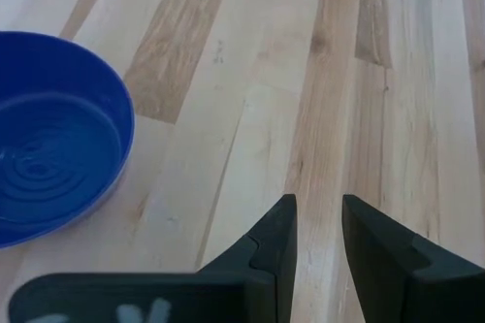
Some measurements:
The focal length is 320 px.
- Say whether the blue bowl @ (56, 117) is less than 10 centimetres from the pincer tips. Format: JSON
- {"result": false}
